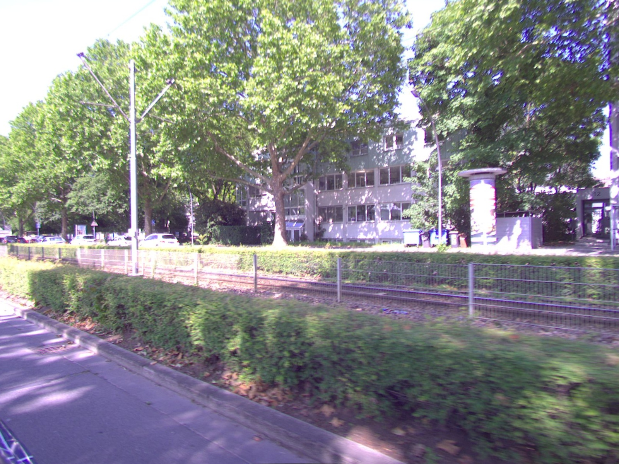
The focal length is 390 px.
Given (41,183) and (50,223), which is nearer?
(41,183)

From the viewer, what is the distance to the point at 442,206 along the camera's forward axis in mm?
25143

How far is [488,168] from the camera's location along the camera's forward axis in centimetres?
1962

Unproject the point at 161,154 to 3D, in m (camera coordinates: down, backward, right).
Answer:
(-7.44, -37.84, -14.65)

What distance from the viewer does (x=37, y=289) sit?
739 cm

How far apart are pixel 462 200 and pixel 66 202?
51.9 meters

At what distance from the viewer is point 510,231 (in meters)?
22.6

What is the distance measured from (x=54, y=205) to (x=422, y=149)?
55940 millimetres

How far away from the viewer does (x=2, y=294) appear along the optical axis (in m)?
9.35

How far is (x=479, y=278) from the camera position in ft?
29.7

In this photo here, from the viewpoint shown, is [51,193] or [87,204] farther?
[51,193]

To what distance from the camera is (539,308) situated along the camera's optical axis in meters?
7.12

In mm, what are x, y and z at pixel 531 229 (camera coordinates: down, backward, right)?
(-171, -21958, 12467)

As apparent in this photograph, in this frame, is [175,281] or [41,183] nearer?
[175,281]

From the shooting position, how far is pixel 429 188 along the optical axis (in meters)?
28.3

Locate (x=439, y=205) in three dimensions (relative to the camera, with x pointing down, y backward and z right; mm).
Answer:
(-1646, -24666, 8224)

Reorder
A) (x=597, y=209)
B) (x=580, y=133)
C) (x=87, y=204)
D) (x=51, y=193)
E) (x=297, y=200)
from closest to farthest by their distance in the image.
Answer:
(x=580, y=133) < (x=597, y=209) < (x=297, y=200) < (x=87, y=204) < (x=51, y=193)

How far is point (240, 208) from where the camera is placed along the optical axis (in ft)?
140

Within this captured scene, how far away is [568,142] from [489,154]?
1185 cm

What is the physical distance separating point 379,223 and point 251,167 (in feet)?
42.9

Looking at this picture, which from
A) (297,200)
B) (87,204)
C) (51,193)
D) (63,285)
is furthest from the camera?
(51,193)

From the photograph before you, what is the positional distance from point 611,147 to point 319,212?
2500 centimetres

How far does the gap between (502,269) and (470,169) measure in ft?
41.3
